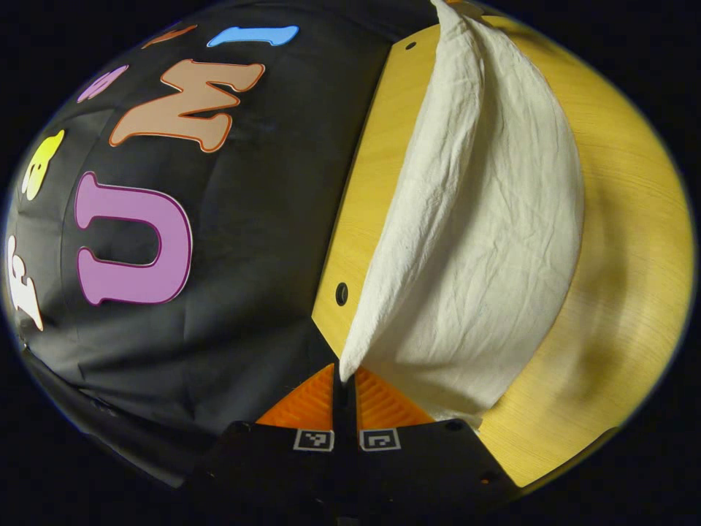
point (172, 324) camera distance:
388 millimetres
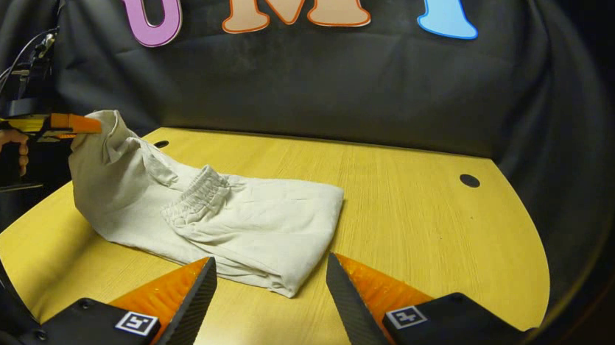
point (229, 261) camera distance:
269 millimetres
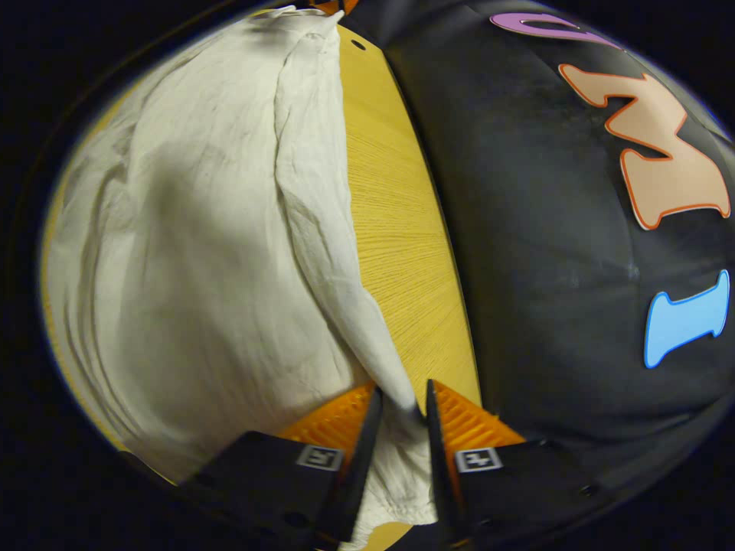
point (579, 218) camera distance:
267 millimetres
